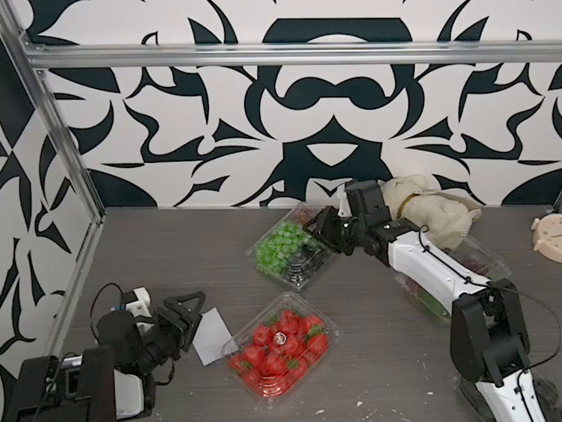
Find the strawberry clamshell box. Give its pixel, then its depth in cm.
(290, 343), 90.7 cm
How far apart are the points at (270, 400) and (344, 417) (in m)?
0.146
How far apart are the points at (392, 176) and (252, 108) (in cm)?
37.6
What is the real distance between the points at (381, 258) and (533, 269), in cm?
51.2
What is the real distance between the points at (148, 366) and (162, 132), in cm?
54.5
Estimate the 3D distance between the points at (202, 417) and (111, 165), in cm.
63.9
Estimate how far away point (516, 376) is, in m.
0.668
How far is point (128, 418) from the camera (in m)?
0.712
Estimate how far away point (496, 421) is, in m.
0.704
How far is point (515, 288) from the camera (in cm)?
66.8
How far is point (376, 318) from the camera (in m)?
1.026
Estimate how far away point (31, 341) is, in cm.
101.1
